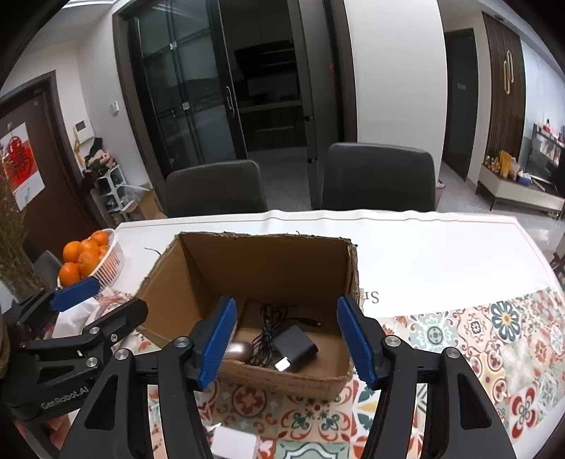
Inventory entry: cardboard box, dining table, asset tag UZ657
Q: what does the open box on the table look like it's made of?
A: Brown cardboard
Q: Does the open cardboard box near column 265, row 268 appear closer to the camera than the point at column 273, row 90 in this picture? Answer yes or no.
A: yes
Q: I want to know how far the white table near column 441, row 254 is from the camera. Give it in centimeters.
A: 36.9 cm
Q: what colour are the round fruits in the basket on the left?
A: Orange
Q: Which is closest to the camera between the black power adapter near column 295, row 343 and the point at column 250, row 284?
A: the black power adapter near column 295, row 343
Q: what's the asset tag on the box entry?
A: UZ657
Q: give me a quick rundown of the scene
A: An open box holding a black cable and a few small items sits on a white table with a patterned, tile-like covering. Black gripper fingers with blue tips reach in from the front, and a basket of fruit is to the left. Behind the table are two dark chairs, a tall dark-framed cabinet or doorway, and white walls.
